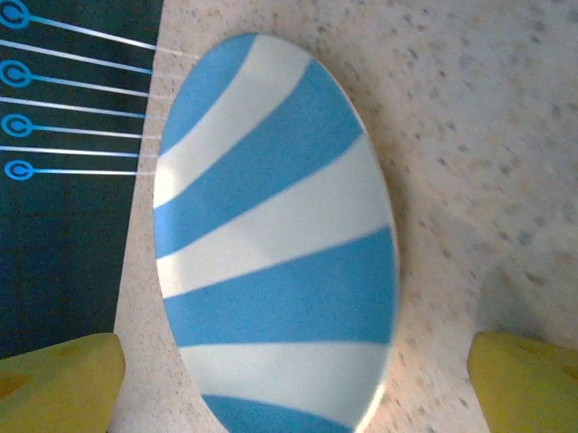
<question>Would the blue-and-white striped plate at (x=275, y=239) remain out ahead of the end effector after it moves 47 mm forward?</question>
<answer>yes</answer>
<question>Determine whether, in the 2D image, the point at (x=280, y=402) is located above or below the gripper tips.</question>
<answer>The point at (x=280, y=402) appears below the gripper tips in the 2D image.</answer>
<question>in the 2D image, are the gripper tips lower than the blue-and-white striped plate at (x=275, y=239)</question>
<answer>Yes.</answer>
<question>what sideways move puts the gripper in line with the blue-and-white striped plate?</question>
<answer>For the blue-and-white striped plate: 8 mm left.</answer>
